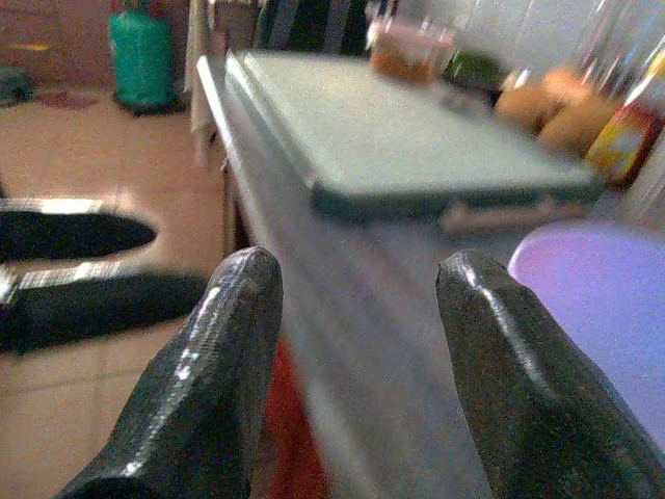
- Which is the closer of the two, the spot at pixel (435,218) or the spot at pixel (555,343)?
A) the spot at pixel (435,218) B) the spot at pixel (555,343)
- B
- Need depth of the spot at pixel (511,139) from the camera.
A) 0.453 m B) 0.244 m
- A
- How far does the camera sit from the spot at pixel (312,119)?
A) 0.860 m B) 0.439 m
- B
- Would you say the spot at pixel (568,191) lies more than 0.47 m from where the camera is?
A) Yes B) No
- B
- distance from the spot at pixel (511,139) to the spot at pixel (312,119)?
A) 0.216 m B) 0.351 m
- A
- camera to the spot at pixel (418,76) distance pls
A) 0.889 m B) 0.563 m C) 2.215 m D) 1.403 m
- B
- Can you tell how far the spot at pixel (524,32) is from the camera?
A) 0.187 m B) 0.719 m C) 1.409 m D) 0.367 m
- B
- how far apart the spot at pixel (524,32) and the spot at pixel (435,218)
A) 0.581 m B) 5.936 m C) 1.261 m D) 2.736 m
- A
